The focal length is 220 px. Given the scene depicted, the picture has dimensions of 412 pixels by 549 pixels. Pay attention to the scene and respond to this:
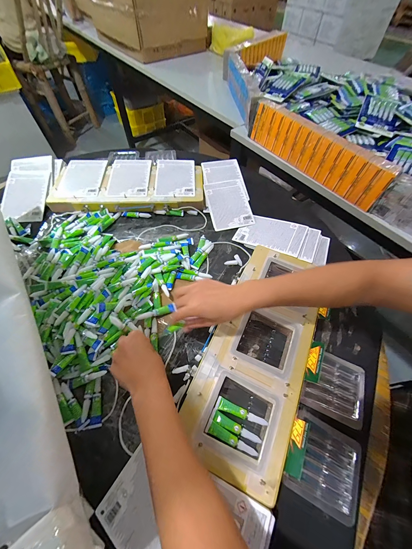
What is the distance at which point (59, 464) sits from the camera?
22.9cm

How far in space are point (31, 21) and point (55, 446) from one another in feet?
8.720

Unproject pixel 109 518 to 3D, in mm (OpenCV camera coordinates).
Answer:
(-132, 335, 301)

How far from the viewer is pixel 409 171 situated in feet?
2.013

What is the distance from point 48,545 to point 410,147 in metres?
1.042

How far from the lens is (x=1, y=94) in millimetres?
1536

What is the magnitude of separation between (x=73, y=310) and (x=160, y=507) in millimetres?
346

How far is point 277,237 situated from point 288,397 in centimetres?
36.2

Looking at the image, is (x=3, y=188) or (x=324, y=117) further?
(x=324, y=117)

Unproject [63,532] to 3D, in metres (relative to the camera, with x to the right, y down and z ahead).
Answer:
(-0.127, 0.230, 0.196)

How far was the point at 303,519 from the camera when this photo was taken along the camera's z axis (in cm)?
30.7

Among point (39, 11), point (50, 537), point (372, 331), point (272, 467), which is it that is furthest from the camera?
point (39, 11)

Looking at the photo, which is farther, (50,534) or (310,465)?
(310,465)

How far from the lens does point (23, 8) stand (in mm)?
1531

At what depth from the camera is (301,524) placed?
1.003ft

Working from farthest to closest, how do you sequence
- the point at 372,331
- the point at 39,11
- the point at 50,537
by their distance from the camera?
the point at 39,11 → the point at 372,331 → the point at 50,537

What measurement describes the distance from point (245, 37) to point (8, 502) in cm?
218.5

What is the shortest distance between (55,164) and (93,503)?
0.799 meters

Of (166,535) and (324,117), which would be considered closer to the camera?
(166,535)

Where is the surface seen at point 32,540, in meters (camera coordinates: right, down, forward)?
(-0.147, 0.225, 0.186)

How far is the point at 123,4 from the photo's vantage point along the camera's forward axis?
118.2 centimetres

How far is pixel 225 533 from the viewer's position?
0.204m

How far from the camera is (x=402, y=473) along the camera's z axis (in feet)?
1.307
